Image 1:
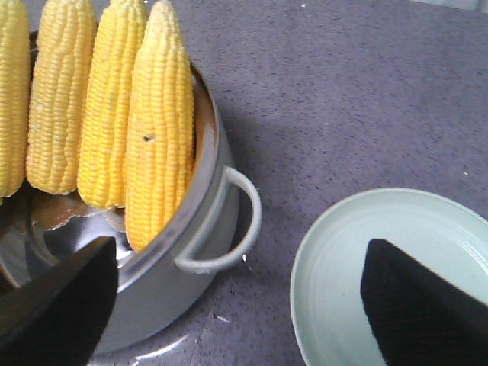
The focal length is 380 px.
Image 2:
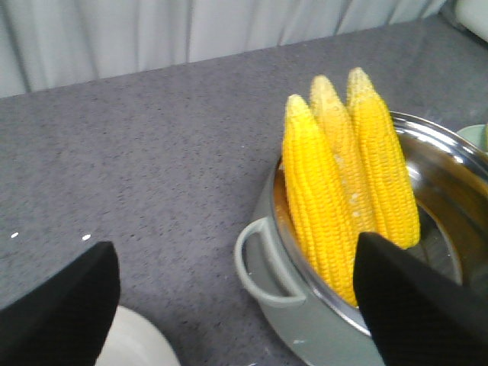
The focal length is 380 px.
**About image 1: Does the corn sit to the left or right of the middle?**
left

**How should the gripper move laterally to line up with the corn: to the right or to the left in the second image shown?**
right

